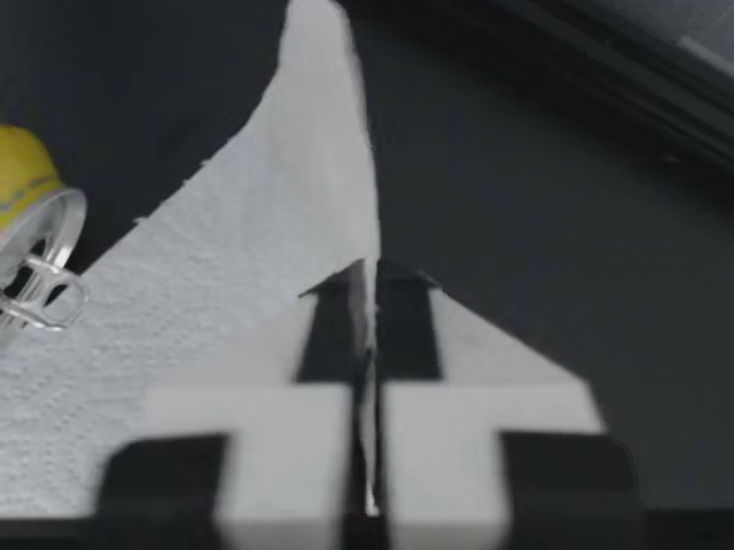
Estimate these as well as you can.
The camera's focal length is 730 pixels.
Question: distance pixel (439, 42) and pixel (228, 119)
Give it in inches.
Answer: approx. 3.3 in

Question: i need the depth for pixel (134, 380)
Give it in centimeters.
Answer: approx. 20.4 cm

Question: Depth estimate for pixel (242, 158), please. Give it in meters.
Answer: approx. 0.232 m

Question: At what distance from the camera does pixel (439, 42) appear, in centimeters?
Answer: approx. 26.4 cm

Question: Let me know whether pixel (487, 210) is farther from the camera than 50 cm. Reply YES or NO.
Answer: NO

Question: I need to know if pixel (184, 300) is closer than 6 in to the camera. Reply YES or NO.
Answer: NO

